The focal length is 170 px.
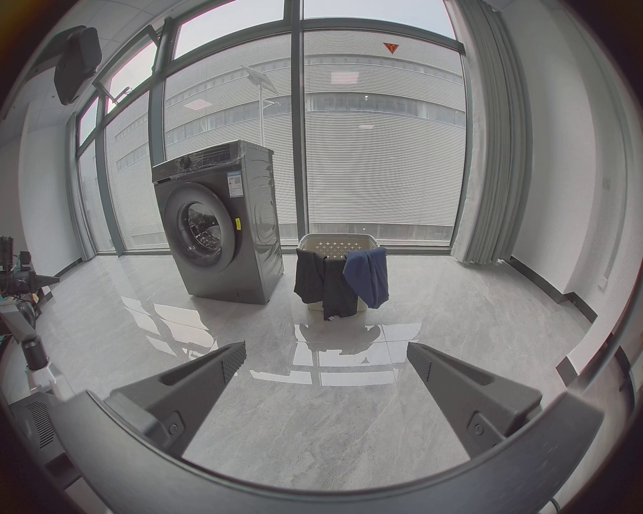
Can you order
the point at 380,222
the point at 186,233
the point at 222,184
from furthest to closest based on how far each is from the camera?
the point at 380,222
the point at 186,233
the point at 222,184

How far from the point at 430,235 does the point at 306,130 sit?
1.46m

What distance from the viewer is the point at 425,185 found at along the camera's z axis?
4.340 ft

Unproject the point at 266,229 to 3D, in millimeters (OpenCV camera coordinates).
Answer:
(-300, -150, 923)

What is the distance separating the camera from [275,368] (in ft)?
1.99

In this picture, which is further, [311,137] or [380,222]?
[380,222]

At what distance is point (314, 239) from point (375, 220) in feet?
2.53

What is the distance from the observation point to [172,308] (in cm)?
88.4

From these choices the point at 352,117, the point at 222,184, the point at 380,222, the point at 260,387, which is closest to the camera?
the point at 260,387

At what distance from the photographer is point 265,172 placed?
86.4 centimetres

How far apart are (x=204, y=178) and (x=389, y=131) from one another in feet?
4.43

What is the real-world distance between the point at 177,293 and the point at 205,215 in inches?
27.28

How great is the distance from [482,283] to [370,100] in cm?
165.8

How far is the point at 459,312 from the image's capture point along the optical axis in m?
0.81

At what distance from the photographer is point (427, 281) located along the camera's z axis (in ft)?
3.64

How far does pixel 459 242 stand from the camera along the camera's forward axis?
1277mm

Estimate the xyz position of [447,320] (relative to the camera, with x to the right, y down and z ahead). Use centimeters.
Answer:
(67.0, 33.8, 77.7)

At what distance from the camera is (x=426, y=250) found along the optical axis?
1.50 metres

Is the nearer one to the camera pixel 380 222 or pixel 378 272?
pixel 378 272

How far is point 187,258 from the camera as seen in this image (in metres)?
0.85

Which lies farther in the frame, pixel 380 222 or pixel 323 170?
pixel 380 222

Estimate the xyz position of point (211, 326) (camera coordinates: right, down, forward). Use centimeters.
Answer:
(-58.0, 36.9, 79.0)

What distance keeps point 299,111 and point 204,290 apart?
1.37 metres
